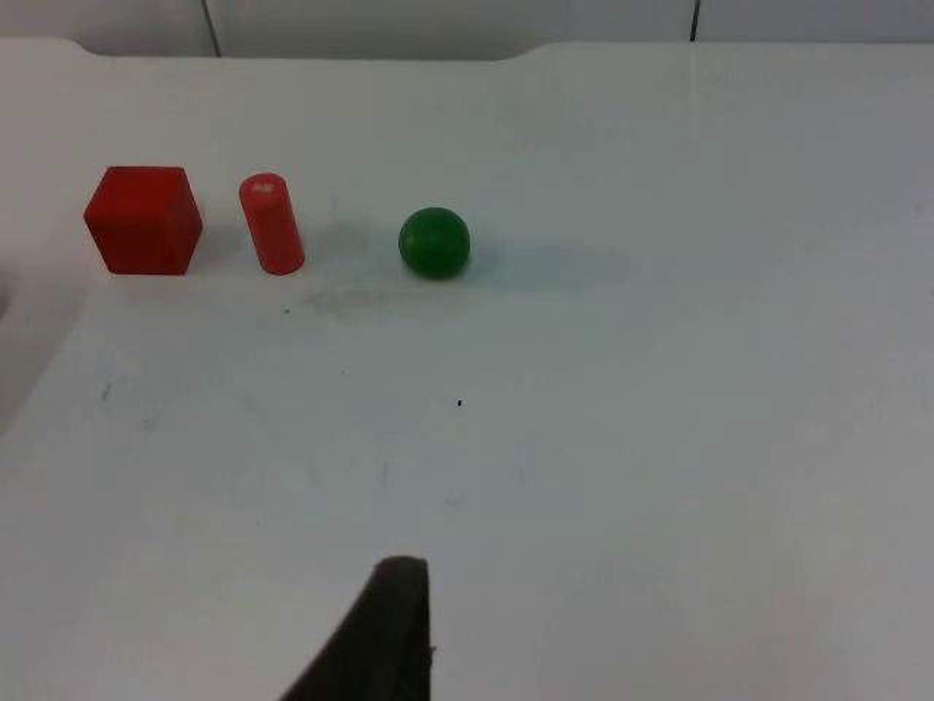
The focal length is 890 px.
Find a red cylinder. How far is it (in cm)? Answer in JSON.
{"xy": [270, 224], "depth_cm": 54.1}
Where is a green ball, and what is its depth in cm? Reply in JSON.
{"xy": [434, 241], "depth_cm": 54.0}
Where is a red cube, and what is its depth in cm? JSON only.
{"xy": [140, 218], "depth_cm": 54.1}
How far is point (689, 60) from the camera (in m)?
0.712
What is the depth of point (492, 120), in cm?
67.2
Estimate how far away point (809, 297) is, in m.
0.538
